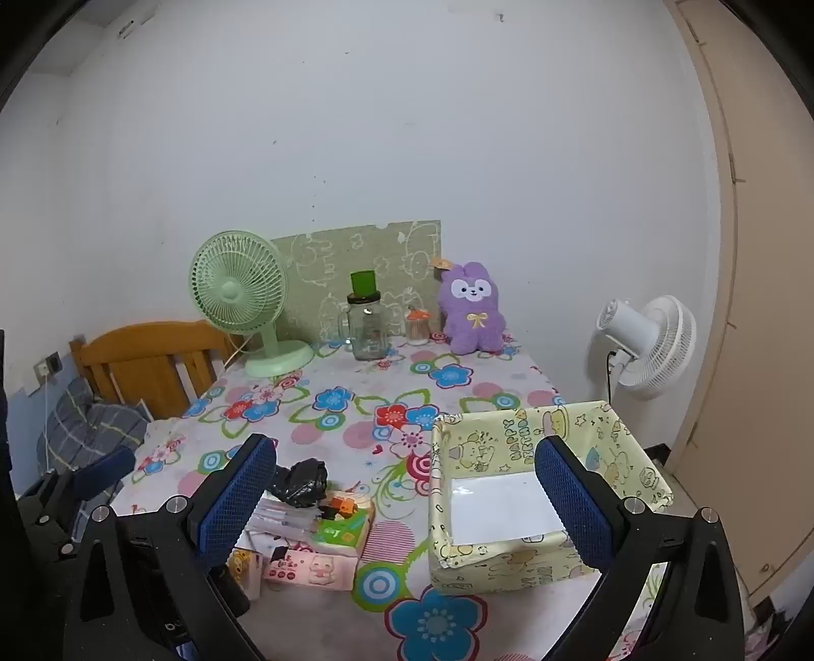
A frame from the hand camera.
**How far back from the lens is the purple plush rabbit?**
I'd say 66.3 cm.

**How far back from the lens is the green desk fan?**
I'd say 52.0 cm.

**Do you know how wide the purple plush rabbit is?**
Somewhere near 11.9 cm.

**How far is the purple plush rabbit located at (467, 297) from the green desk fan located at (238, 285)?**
Around 46.8 cm, point to point.

